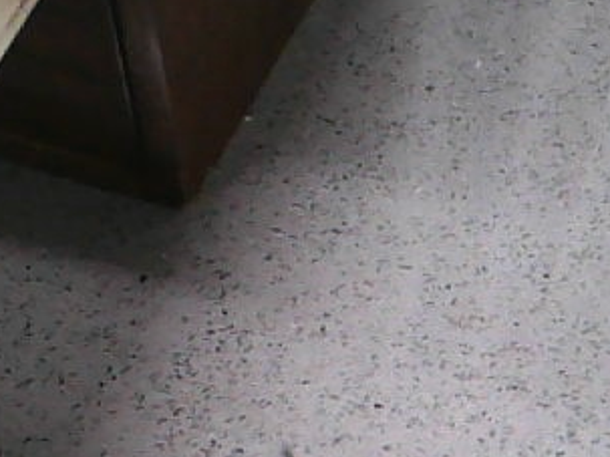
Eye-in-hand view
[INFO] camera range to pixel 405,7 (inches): 16.4
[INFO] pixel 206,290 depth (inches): 12.8
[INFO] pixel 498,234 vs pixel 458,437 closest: pixel 458,437
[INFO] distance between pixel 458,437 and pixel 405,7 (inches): 7.9
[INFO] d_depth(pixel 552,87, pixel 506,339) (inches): 2.9
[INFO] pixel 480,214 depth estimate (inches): 13.6
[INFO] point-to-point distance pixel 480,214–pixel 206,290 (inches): 3.9
